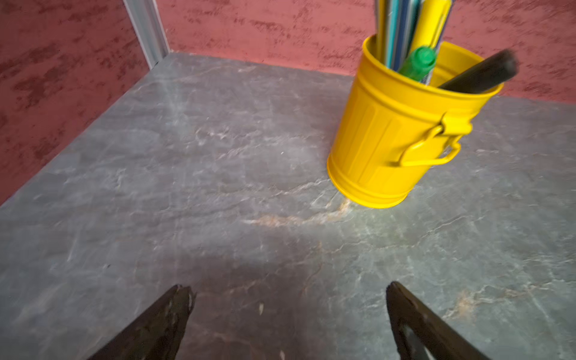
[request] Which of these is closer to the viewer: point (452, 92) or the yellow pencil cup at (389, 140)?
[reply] point (452, 92)
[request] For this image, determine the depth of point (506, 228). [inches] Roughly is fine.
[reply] 8 in
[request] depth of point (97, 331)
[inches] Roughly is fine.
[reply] 5 in
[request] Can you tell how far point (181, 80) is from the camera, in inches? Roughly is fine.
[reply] 13 in
